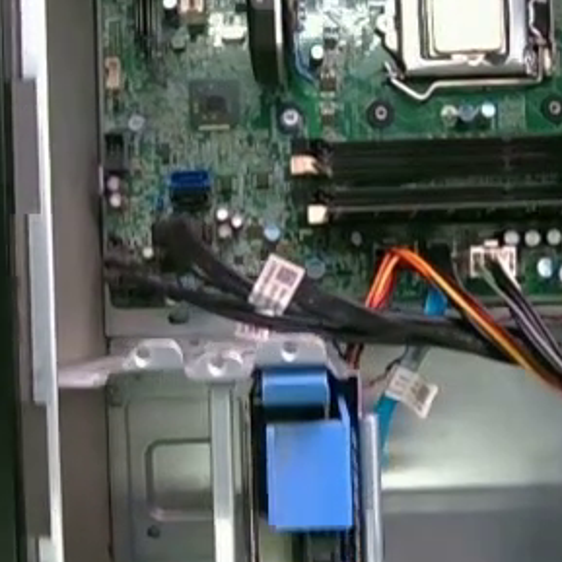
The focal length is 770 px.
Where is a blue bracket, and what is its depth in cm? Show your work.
Location: (308, 432)
Edges: (303, 368), (314, 529)
Apparent span = √((314 − 303)² + (529 − 368)²) = 161 px
Physical span ≈ 4.0 cm
Depth = focal length × physical span ÷ apparent span = 770 × 4.0 ÷ 161 = 19.1 cm
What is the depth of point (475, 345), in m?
0.28
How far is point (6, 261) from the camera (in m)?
0.17
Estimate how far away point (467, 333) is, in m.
0.28
